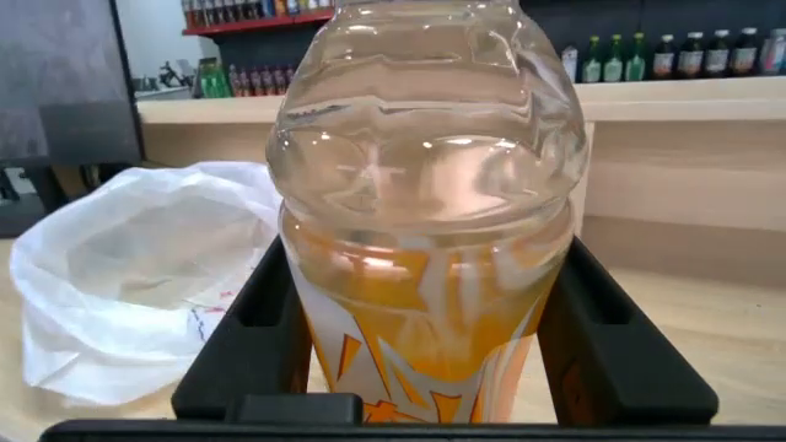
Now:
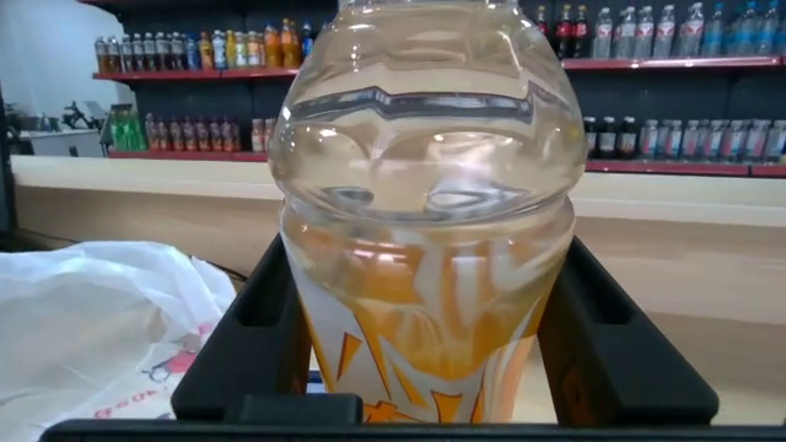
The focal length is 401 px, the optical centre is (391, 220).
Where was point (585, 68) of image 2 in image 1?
out of view
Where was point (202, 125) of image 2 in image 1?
[279, 73]
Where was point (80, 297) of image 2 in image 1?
[200, 207]
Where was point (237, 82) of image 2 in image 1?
[308, 27]
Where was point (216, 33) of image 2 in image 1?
out of view
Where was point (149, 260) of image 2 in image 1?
[250, 178]
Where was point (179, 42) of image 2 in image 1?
out of view
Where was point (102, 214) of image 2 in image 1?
[206, 147]
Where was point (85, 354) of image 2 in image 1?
[207, 254]
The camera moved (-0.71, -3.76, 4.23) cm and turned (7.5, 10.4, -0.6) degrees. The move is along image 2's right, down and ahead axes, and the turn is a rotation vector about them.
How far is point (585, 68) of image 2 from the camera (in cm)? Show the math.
Match in image 1: out of view, so can't triangulate
Depth ≈ 177.0 cm
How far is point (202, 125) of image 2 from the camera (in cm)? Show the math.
Match in image 1: (279, 73)
Lens distortion: small
Without the rotation = (279, 73) rotated by (-7.5, -10.4, 0.6) degrees = (203, 121)
Shift in y = 121 − 125 = -4 px, too small to triangulate
Depth ≈ 219.6 cm
